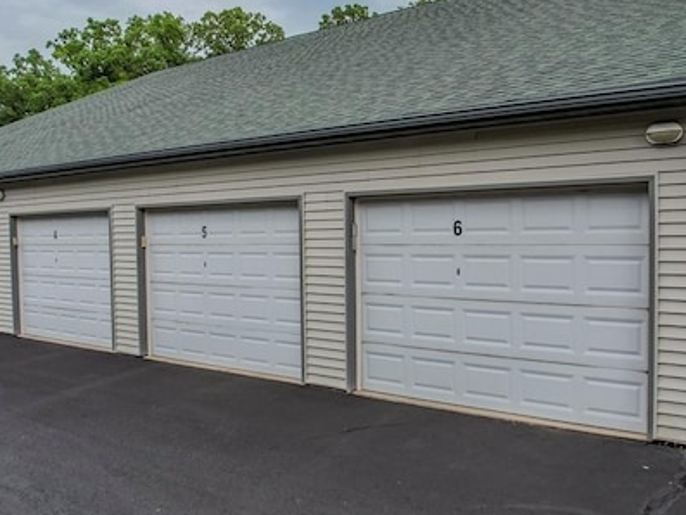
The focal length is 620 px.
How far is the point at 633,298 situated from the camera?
5.23 meters

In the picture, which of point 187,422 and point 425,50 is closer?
point 187,422

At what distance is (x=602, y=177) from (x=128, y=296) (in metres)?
6.52

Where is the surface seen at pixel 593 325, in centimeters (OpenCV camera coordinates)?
(213, 58, 542)

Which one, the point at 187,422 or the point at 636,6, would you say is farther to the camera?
the point at 636,6

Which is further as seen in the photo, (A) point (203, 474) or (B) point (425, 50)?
(B) point (425, 50)

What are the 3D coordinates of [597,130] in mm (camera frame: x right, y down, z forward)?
(2083, -1044, 5234)

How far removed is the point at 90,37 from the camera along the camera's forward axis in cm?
3083

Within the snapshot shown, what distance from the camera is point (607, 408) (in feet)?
17.5

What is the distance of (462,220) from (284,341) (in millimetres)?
2661

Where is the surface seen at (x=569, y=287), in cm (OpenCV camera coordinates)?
(197, 26, 553)

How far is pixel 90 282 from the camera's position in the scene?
9520mm

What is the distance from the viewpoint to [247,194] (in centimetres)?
756

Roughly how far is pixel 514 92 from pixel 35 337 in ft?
29.2

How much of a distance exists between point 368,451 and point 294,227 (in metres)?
3.07

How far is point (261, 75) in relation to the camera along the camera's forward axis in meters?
10.5

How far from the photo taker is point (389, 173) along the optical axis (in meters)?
6.41

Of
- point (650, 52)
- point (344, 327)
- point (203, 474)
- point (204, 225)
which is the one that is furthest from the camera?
point (204, 225)

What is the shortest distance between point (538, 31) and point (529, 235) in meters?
2.99

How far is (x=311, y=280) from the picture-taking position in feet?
23.1

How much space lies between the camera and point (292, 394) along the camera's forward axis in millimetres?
6739

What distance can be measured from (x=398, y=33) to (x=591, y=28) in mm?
3601

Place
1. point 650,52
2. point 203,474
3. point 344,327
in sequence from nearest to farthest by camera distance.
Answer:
point 203,474 → point 650,52 → point 344,327
